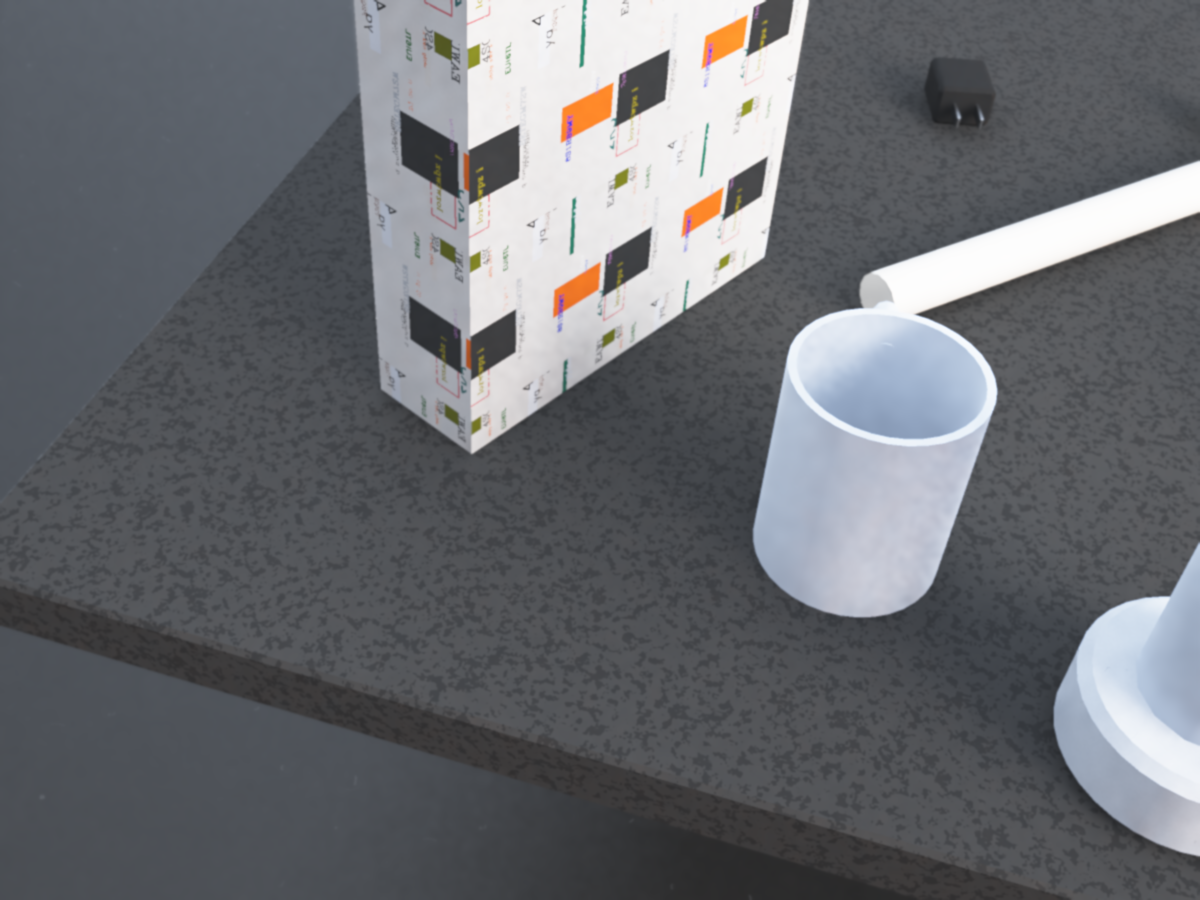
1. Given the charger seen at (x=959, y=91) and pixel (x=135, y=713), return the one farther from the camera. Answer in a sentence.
The more distant is pixel (x=135, y=713).
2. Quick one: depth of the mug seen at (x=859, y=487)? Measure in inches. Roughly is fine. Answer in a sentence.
I'd say 18 in.
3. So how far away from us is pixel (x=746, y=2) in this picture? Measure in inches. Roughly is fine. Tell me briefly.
21 in.
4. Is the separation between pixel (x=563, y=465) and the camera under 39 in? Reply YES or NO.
YES.
